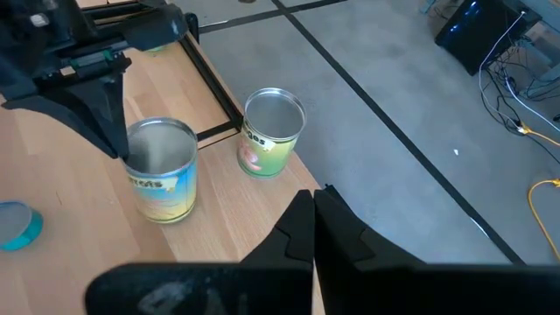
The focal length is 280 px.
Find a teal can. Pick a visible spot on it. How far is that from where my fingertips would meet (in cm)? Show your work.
Where the fingertips would meet: at (307, 205), depth ≈ 10.9 cm
Teal can: at (20, 218), depth ≈ 39.4 cm
Ahead = object depth - fingertip depth = 39.4 - 10.9 = 28.5 cm
Right of the fingertips ≈ -37.5 cm
Down from the fingertips ≈ 6.8 cm
Distance = √(ahead² + right² + down²) = √(28.5² + (-37.5)² + 6.8²) = 47.6 cm
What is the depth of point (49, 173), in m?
0.458
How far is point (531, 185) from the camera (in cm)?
185.1
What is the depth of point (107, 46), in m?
0.195
